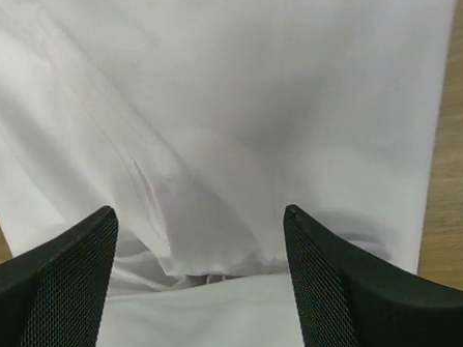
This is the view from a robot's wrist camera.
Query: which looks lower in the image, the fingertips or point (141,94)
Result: The fingertips are lower in the image.
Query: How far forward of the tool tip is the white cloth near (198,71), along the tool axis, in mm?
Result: Counting only the direction the gripper points, the white cloth near (198,71) is ahead of the jaw tips by 64 mm.
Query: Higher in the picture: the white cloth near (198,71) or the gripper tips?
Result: In the picture, the white cloth near (198,71) appears higher than the gripper tips.
